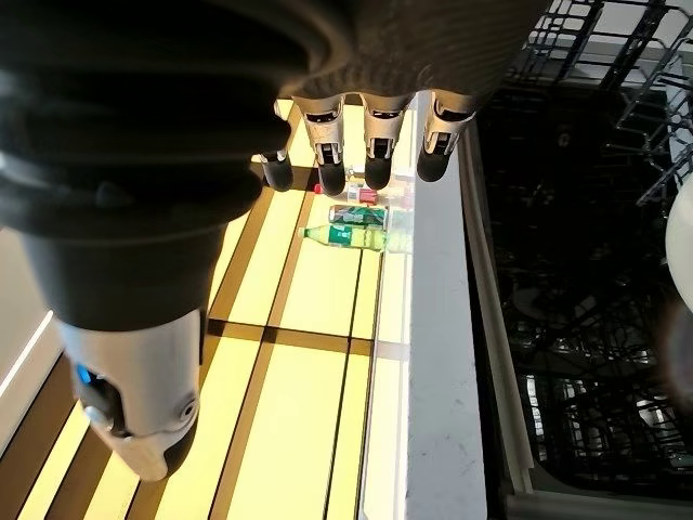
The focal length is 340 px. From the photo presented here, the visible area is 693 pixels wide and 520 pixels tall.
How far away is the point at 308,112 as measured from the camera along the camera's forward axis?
0.137m

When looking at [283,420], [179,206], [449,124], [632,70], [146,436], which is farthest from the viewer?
[283,420]

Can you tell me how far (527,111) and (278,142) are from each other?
0.607m

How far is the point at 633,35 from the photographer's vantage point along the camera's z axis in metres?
0.435

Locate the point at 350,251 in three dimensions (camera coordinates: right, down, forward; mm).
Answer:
(54, -66, 927)

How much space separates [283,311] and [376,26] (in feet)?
2.650

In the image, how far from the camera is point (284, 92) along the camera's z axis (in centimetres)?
7.3

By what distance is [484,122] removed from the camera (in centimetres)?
55.7

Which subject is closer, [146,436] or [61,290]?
[61,290]

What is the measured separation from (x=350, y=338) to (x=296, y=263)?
25.5 centimetres

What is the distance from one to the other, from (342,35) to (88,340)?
0.082 meters

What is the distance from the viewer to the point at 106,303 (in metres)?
0.069

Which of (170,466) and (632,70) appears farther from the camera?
(632,70)

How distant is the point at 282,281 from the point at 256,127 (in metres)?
0.839

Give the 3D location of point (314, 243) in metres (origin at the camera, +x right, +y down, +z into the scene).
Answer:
(-0.044, -0.092, 0.949)

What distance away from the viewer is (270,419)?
72.5 centimetres

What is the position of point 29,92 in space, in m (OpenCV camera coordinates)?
(-0.042, -0.026, 0.048)

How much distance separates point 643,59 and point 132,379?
0.676 metres

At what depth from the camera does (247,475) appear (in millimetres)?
674

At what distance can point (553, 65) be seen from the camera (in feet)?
1.580

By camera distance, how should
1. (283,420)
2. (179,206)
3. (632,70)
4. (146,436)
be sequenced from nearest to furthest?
(179,206) < (146,436) < (632,70) < (283,420)

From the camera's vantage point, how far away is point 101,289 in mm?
67
